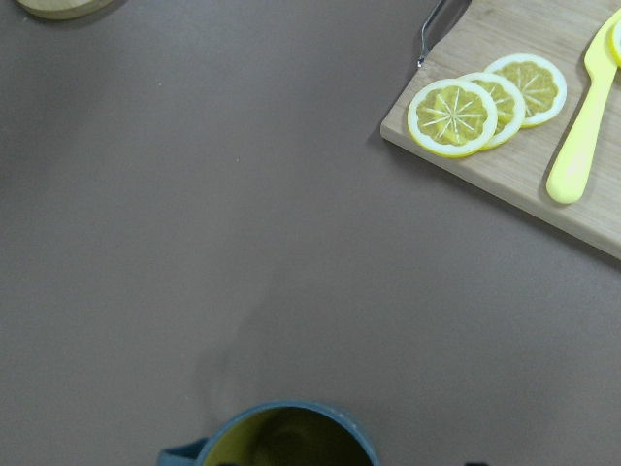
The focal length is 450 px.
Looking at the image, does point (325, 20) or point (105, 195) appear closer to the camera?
point (105, 195)

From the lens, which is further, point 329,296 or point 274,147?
point 274,147

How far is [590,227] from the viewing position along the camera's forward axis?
0.915 ft

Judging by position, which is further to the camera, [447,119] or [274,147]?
[274,147]

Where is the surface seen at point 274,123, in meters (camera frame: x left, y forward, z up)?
(0.029, 0.348, 0.084)

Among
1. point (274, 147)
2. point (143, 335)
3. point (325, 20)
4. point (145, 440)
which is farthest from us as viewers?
point (325, 20)

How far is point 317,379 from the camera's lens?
11.24 inches

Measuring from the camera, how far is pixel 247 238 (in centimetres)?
32.1

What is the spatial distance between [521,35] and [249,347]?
0.970ft

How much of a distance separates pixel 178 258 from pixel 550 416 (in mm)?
260

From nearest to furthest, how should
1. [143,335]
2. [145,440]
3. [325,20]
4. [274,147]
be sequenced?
1. [145,440]
2. [143,335]
3. [274,147]
4. [325,20]

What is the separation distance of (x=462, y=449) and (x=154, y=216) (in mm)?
258

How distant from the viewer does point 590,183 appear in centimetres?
28.7

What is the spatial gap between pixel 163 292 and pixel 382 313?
6.01 inches

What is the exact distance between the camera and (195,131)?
0.354 meters

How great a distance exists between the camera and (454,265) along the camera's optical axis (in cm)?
29.8

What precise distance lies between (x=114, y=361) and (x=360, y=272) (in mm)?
177

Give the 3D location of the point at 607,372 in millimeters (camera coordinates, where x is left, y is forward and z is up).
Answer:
(-177, 268, -84)

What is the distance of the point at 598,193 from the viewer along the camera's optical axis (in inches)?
11.22

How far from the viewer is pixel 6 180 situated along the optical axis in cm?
36.1

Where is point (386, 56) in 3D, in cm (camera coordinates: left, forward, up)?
(-5.9, 35.5, 13.8)

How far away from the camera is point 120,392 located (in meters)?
0.297

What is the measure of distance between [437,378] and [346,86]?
222 millimetres
